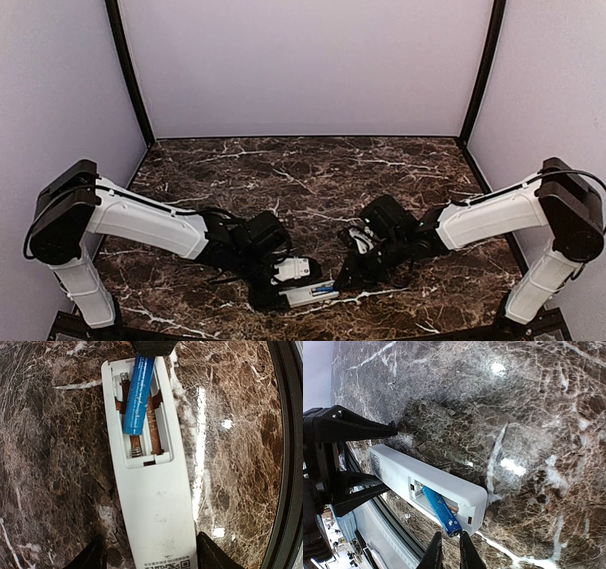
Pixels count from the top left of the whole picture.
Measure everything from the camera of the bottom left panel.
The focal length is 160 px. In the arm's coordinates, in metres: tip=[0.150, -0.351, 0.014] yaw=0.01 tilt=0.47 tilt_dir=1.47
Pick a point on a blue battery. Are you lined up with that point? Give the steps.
Blue battery: at (138, 393)
Spot straight below the gripper: (151, 542)
Offset right in the image ≈ -0.005 m
Offset up in the image ≈ 0.082 m
Image right, in the arm's axes = (cos(yaw), sin(yaw)) = (cos(0.01), sin(0.01)) = (1.000, 0.010)
Image up, in the arm's axes = (-sin(yaw), cos(yaw)) = (-0.010, 1.000)
Move = offset right × image right + offset up × image up = -0.005 × (1.000, 0.010) + 0.082 × (-0.010, 1.000) = (-0.006, 0.082) m
Target = tip + move = (0.150, -0.351) + (-0.006, 0.082) = (0.144, -0.269) m
Length of the move = √((-0.006)² + 0.082²) = 0.082 m
Lined up (within 0.02 m)? 0.082 ≥ 0.02, so no
